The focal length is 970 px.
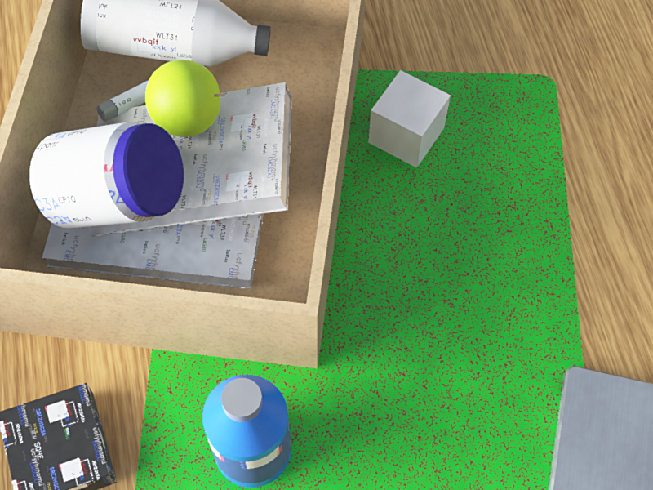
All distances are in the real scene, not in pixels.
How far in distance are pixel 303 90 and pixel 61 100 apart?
0.247 meters

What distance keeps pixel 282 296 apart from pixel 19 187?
0.262 metres

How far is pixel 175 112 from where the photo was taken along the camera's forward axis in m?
0.865

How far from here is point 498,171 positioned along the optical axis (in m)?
0.977

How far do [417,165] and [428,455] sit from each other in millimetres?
295

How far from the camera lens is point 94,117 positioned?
3.284 feet

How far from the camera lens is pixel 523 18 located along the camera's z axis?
106.9 centimetres

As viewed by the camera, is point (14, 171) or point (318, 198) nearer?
point (14, 171)

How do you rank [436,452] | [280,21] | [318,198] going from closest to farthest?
1. [436,452]
2. [318,198]
3. [280,21]

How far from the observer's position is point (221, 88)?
1.019m

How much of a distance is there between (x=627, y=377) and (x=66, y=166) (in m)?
0.524

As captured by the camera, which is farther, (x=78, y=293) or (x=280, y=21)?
(x=280, y=21)

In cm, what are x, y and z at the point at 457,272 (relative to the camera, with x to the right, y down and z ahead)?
(12.5, 2.6, 92.6)

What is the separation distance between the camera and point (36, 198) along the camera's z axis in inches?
32.83

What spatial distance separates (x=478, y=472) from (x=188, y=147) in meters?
0.396

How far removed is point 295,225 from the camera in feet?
3.097

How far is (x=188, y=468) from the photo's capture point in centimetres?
83.8

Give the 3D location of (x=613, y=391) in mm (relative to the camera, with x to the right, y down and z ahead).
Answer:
(254, 130, 859)

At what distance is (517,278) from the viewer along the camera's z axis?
36.35 inches

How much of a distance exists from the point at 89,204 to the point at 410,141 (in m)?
0.319

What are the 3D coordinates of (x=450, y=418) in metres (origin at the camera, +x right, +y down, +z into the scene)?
(0.110, 0.154, 0.859)

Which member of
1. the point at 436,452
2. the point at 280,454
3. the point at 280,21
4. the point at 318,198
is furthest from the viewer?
the point at 280,21
